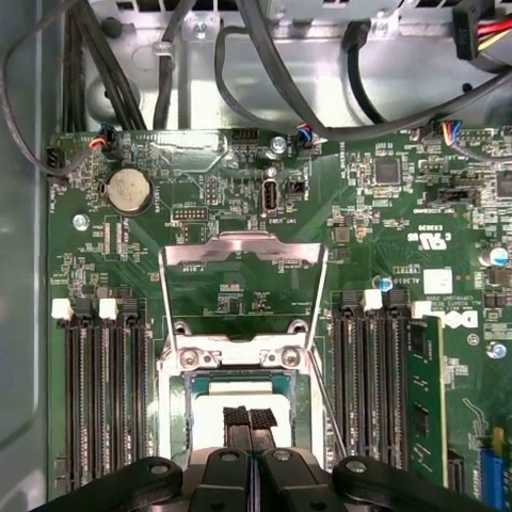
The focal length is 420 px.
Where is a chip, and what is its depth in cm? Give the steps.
Location: (507, 178)
Opposite edges: (508, 171), (508, 197)
Apparent size = 197 - 171 = 26 px
Real size: about 1.3 cm
Depth = focal length * real size / apparent size = 420 * 1.3 / 26 = 21.0 cm
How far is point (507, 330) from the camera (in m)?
0.197
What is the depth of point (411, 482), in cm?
9.5
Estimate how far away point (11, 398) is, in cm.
16.9
